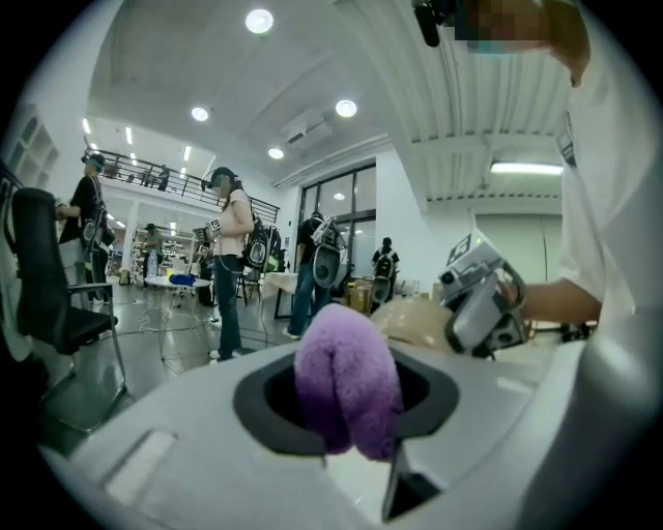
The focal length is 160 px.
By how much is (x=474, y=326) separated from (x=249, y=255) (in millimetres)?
1219

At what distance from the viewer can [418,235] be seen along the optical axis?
3459mm

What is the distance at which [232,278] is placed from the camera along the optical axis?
3.203 ft

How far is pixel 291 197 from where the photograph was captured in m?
6.152

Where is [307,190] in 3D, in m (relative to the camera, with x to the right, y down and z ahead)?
(-1.383, -3.036, 6.291)

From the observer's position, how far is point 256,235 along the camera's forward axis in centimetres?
108.9

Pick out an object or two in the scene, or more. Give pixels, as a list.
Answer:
- cloth [348,379]

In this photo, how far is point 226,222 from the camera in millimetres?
932

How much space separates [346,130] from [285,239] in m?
4.499

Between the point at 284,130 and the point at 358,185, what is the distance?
309.8cm

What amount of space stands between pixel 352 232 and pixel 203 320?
4261 millimetres

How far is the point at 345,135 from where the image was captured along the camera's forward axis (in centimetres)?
428.5

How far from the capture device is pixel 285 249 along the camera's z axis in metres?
5.778

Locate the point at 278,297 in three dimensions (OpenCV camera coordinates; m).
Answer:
(-0.963, 0.570, 2.328)

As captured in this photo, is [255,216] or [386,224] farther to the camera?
[386,224]

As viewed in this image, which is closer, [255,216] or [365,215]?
[255,216]

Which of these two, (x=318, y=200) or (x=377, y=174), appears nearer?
(x=377, y=174)

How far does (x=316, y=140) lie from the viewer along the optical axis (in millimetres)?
4394
